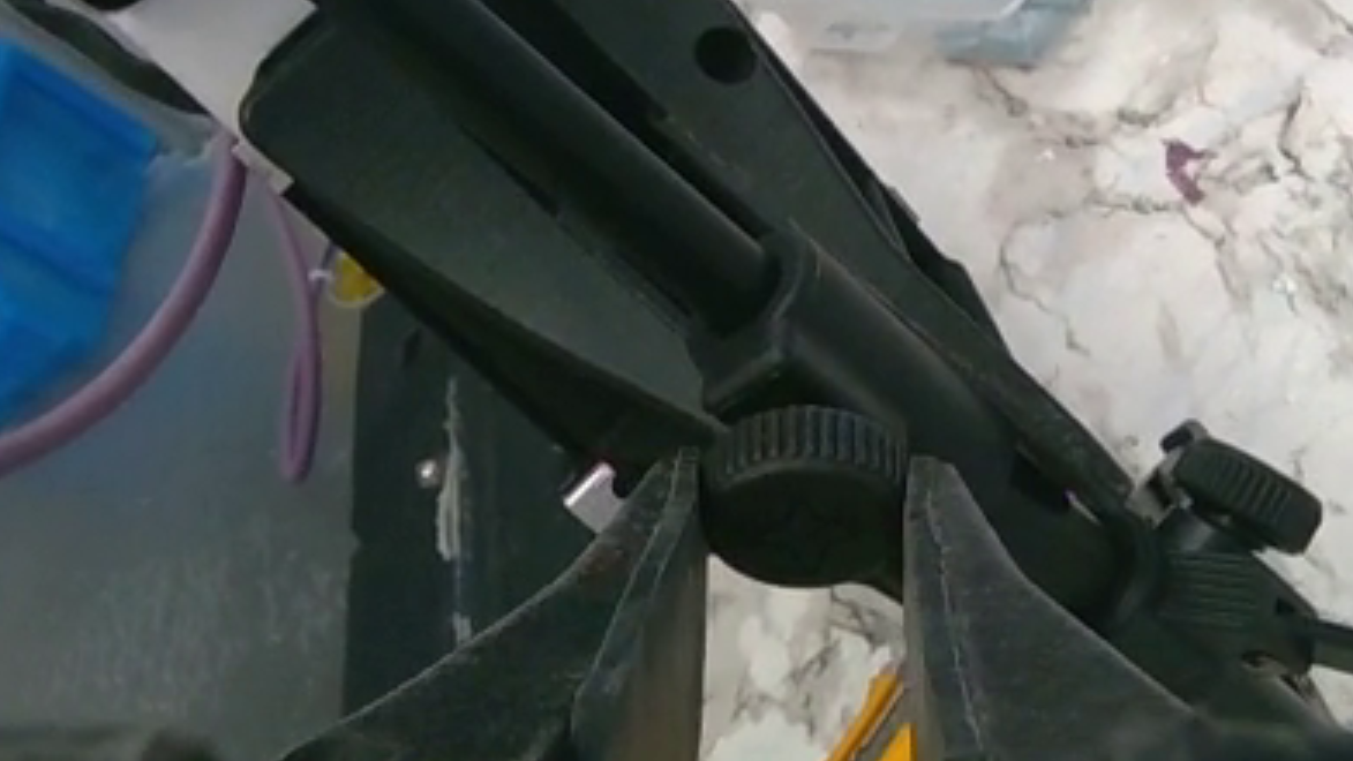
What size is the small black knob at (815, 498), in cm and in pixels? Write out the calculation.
True size ≈ 2.0 cm
Endpoints: (704, 498), (901, 498)
Size in the image = 901 - 704 = 197 px
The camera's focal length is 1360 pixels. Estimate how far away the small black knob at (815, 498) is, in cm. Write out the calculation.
Depth = focal length · true size / size in the image = 1360 · 2.0 / 197 = 13.8 cm
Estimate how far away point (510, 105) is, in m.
0.129
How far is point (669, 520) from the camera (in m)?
0.123
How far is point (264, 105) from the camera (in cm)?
18.1
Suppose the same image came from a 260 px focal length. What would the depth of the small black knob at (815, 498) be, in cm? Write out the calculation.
Depth = focal length · true size / size in the image = 260 · 2.0 / 197 = 2.6 cm
